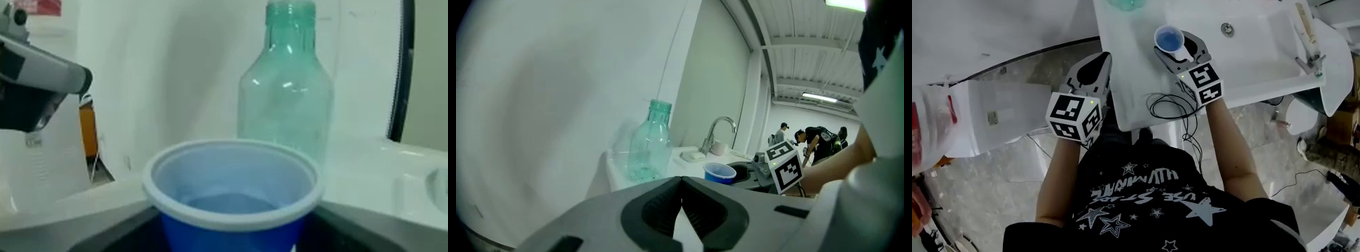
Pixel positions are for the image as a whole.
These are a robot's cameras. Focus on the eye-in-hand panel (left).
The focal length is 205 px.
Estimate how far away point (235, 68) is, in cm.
47.0
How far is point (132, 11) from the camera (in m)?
0.819
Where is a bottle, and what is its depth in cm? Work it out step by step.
Position in the image: (284, 98)
Edges: (244, 71), (332, 85)
Size in the image = sqrt((332 - 244)^2 + (85 - 71)^2) = 89 px
Real size: about 11.2 cm
Depth = focal length * real size / size in the image = 205 * 11.2 / 89 = 25.8 cm
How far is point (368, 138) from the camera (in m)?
0.292
